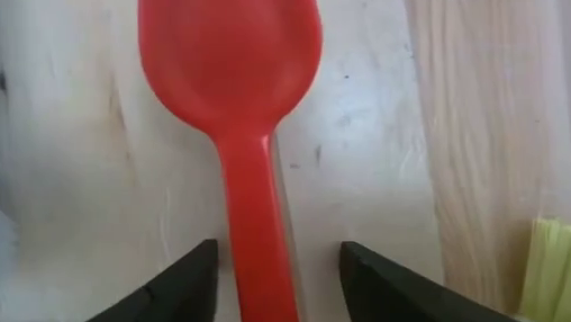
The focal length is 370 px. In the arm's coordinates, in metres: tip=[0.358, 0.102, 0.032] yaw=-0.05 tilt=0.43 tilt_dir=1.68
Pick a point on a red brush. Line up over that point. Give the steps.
Red brush: pixel (256, 215)
Where the gripper would land: (282, 254)
Error right in the picture ~ -0.008 m
Error up in the picture ~ 0.012 m
Picture right, in the arm's axes = (cos(yaw), sin(yaw)) = (cos(-0.05), sin(-0.05)) = (0.999, -0.050)
Picture up, in the arm's axes = (-sin(yaw), cos(yaw)) = (0.050, 0.999)
Move = error right * picture right + error up * picture up = -0.008 * (0.999, -0.050) + 0.012 * (0.050, 0.999) = (-0.007, 0.012) m
Goal = tip + move = (0.358, 0.102) + (-0.007, 0.012) = (0.351, 0.114) m
Length of the move = sqrt((-0.007)**2 + 0.012**2) = 0.014 m
Already lined up (within 0.02 m)? 0.014 < 0.02, so yes
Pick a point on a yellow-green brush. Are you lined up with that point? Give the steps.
Yellow-green brush: pixel (565, 271)
Where the gripper would land: (282, 254)
Error right in the picture ~ 0.077 m
Error up in the picture ~ -0.003 m
Picture right, in the arm's axes = (cos(yaw), sin(yaw)) = (cos(-0.05), sin(-0.05)) = (0.999, -0.050)
Picture up, in the arm's axes = (-sin(yaw), cos(yaw)) = (0.050, 0.999)
Move = error right * picture right + error up * picture up = 0.077 * (0.999, -0.050) + (-0.003) * (0.050, 0.999) = (0.077, -0.007) m
Goal = tip + move = (0.358, 0.102) + (0.077, -0.007) = (0.435, 0.095) m
Length of the move = sqrt(0.077**2 + (-0.007)**2) = 0.077 m
Lined up (within 0.02 m)? 0.077 >= 0.02, so no
